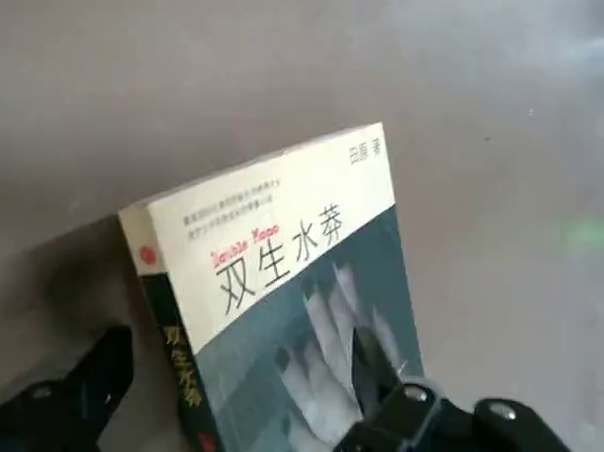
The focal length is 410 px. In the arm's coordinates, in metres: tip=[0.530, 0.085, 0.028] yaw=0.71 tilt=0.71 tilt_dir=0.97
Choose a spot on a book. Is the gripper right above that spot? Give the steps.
Book: at (290, 294)
Where the gripper would land: (244, 336)
Error right in the picture ≈ 0.024 m
Error up in the picture ≈ 0.014 m
Picture right, in the arm's axes = (cos(yaw), sin(yaw)) = (cos(0.71), sin(0.71)) = (0.758, 0.652)
Picture up, in the arm's axes = (-sin(yaw), cos(yaw)) = (-0.652, 0.758)
Move = error right × picture right + error up × picture up = 0.024 × (0.758, 0.652) + 0.014 × (-0.652, 0.758) = (0.009, 0.026) m
Goal = tip + move = (0.530, 0.085) + (0.009, 0.026) = (0.539, 0.111) m
Distance to move = √(0.009² + 0.026²) = 0.028 m
Lined up (within 0.02 m)? 0.028 ≥ 0.02, so no
